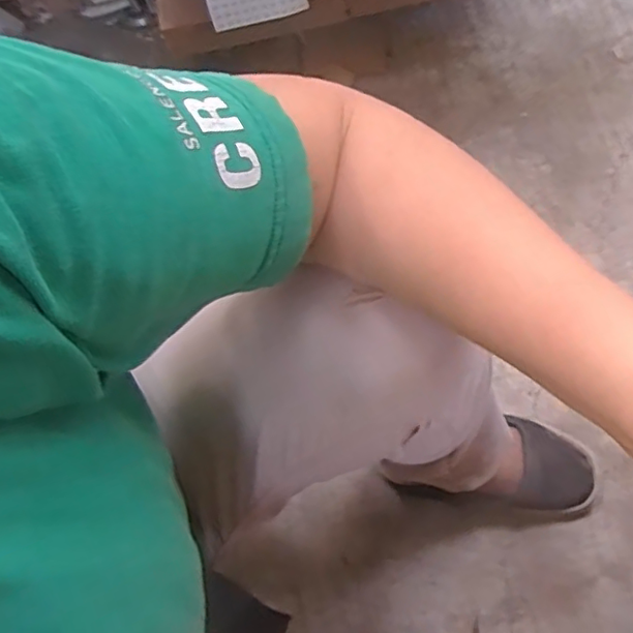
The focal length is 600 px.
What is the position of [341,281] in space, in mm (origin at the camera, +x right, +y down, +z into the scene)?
(14, -18, 300)

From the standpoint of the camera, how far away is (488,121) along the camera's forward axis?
82.1 cm

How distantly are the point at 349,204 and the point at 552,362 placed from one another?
110 millimetres

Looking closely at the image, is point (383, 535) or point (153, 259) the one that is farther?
point (383, 535)

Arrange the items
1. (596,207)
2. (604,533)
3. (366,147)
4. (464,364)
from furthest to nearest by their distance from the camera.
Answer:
(596,207)
(604,533)
(464,364)
(366,147)

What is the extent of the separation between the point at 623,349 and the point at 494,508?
49.9 centimetres

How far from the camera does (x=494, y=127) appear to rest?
0.820 m

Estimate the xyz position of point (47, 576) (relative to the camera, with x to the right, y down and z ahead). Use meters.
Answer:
(-0.078, 0.076, 0.203)

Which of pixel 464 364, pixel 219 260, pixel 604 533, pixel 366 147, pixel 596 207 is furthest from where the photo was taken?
pixel 596 207

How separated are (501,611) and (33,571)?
56.9 centimetres

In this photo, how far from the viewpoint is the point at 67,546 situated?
0.702ft

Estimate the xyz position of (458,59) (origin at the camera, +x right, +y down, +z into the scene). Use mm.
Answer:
(214, -386, 847)

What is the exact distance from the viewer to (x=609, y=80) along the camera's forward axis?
79.1 cm

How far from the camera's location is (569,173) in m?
0.751

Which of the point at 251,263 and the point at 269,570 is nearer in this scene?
the point at 251,263

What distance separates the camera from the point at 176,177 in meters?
0.200

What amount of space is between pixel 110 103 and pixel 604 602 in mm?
665

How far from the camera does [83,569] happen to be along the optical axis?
21.7cm

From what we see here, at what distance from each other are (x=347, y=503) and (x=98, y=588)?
506 millimetres

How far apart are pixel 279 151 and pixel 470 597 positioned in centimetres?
57.8

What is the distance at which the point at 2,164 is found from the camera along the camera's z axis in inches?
6.33

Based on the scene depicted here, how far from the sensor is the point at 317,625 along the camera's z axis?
0.671 m

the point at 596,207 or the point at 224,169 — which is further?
the point at 596,207
